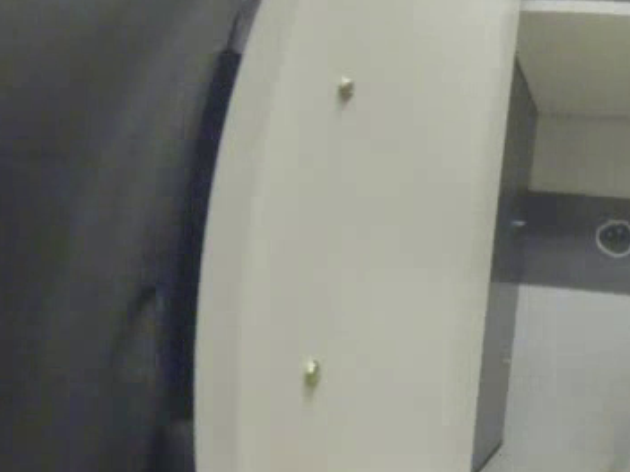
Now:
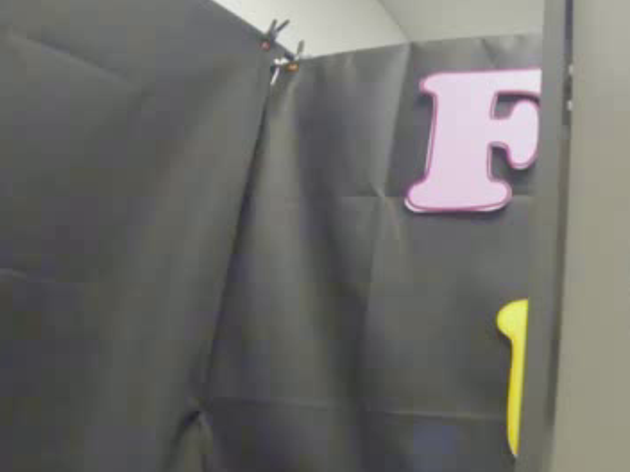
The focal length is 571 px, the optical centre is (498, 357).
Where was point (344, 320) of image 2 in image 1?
hidden
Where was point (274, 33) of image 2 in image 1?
out of view
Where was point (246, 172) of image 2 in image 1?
[214, 73]
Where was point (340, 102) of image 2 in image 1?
hidden
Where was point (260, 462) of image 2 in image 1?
hidden
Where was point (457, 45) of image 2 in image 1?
out of view
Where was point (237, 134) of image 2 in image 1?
[208, 39]
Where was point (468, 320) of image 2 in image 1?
hidden
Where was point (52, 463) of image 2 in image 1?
[17, 334]
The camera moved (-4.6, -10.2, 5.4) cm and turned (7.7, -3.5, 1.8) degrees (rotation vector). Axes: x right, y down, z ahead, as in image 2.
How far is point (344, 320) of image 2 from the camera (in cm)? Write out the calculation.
Same point in image 1: hidden, so can't triangulate
Depth by eye: about 93.9 cm
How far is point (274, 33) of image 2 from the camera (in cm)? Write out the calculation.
Same point in image 1: out of view, so can't triangulate
Depth by eye: about 107.5 cm
